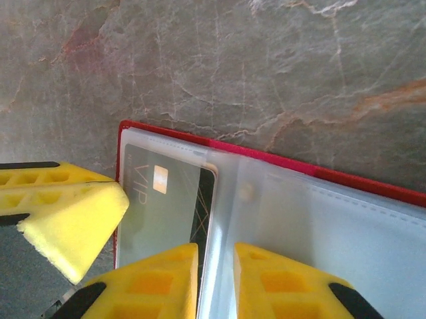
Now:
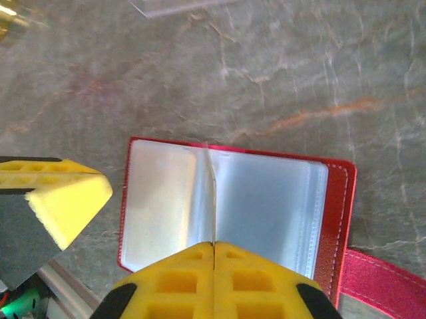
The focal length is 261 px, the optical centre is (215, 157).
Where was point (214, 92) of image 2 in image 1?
[238, 43]
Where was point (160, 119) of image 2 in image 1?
[153, 96]
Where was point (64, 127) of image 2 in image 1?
[44, 108]
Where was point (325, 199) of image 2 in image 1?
out of view
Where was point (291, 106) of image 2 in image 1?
[410, 61]
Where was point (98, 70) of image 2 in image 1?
[69, 25]
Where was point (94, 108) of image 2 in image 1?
[71, 82]
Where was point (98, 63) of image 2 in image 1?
[68, 15]
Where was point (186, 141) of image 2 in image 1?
[195, 132]
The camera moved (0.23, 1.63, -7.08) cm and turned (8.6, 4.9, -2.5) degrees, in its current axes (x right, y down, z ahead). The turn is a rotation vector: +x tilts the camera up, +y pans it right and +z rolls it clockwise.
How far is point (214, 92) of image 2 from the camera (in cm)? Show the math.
Same point in image 1: (238, 43)
Lens distortion: small
Without the rotation = (238, 43) rotated by (-8.6, -4.9, 2.5) degrees = (219, 88)
Shift in x = 219 - 214 = 5 px, too small to triangulate
Depth by eye ≈ 17.0 cm
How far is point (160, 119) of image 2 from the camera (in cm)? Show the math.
Same point in image 1: (153, 96)
Lens distortion: small
Without the rotation = (153, 96) rotated by (-8.6, -4.9, 2.5) degrees = (133, 132)
Shift in x = 133 - 160 = -27 px
Pixels from centre = 133 - 215 = -82 px
Depth = (focal length × move right - pixels from centre × move ahead) / shift = (261 × 0.23 - (-82) × (-7.08)) / (-27) = (60.03 - 580.56) / (-27) = -520.53 / (-27) = 19.3 cm
